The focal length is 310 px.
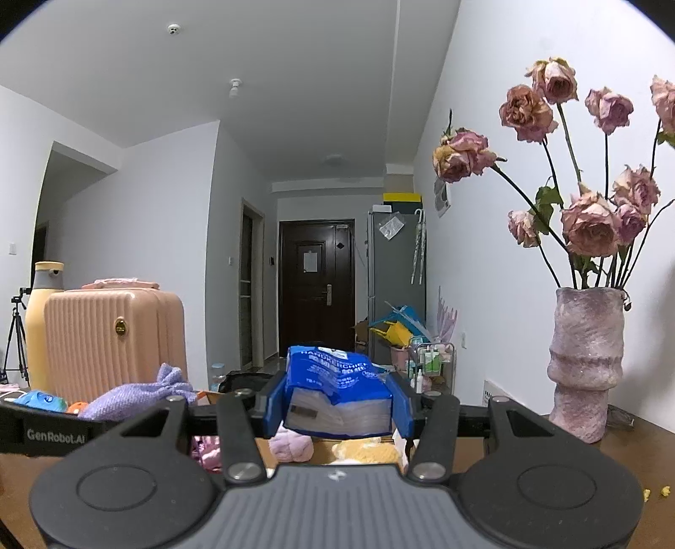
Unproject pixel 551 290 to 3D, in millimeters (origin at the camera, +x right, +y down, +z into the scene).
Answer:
(658, -45, 812)

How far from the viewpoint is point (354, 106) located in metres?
2.52

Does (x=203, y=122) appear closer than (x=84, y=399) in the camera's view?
No

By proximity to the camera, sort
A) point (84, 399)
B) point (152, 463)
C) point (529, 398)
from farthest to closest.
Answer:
point (529, 398) → point (84, 399) → point (152, 463)

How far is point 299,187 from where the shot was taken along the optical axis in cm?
453.1

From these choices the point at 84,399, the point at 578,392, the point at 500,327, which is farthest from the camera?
the point at 500,327

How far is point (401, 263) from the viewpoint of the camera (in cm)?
298.4

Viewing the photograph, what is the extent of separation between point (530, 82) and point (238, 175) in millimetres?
3214

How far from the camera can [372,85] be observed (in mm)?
2168

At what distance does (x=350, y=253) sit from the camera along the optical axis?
15.764 feet

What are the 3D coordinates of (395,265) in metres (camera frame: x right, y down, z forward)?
(0.553, -0.377, 2.990)

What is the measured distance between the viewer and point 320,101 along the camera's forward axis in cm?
244.9

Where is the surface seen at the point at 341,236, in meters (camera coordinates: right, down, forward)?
(0.039, -1.059, 4.813)

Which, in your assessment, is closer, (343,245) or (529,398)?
(529,398)

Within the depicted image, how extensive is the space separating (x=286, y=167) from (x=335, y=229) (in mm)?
1263

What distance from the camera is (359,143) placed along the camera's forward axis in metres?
3.31

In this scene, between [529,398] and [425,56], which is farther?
[425,56]

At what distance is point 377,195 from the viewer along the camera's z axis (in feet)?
15.38

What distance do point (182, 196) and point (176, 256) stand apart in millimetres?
592

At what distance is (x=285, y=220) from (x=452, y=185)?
133.89 inches

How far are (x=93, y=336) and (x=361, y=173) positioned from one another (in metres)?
4.38

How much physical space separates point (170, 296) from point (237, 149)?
3.25 meters

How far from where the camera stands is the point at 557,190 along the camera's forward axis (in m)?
0.29
